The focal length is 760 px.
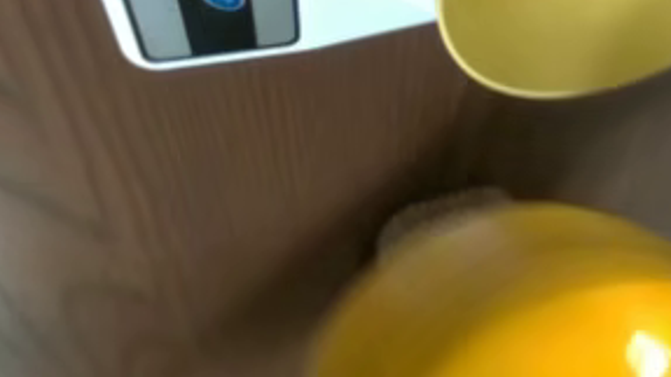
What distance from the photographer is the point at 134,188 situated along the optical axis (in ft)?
1.169

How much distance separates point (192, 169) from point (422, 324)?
0.282m

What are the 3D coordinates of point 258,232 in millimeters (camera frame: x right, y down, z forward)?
(-44, 25, 425)

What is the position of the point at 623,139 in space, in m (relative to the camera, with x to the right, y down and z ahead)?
(0.172, -0.029, 0.458)

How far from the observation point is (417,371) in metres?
0.081

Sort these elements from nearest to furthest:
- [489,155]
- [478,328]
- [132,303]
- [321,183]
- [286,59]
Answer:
[478,328] → [286,59] → [321,183] → [489,155] → [132,303]

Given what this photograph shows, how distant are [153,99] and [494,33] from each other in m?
0.148

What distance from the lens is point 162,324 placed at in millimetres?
493

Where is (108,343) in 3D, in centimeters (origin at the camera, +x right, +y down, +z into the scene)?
(-14.9, 10.1, 49.3)

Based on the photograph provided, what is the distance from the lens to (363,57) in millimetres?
325

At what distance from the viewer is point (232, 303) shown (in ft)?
1.625

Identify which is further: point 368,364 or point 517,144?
point 517,144

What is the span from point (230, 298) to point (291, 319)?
0.241 feet

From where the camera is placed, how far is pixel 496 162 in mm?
435

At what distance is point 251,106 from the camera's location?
331 millimetres

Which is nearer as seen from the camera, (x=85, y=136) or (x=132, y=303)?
(x=85, y=136)

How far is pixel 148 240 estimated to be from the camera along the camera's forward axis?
0.399 metres

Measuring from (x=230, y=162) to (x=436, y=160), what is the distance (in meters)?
0.116

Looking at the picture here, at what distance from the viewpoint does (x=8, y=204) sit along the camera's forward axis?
1.114 feet

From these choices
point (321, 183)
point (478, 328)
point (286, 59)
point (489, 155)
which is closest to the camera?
point (478, 328)

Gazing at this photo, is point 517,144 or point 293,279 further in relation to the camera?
point 293,279

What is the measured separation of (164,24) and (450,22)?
0.104m

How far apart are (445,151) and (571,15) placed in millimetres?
174
